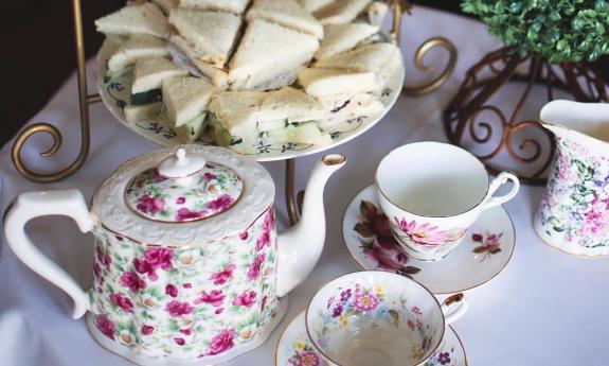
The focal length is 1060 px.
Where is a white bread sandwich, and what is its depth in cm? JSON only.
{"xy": [269, 54], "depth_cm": 89.4}
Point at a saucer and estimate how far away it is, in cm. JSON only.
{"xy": [431, 275], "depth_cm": 85.0}
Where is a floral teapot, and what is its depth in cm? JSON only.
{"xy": [183, 254], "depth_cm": 71.7}
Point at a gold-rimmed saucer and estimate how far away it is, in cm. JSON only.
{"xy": [309, 355], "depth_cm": 76.4}
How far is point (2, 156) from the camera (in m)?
0.980
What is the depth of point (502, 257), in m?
0.858
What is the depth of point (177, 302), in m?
0.740
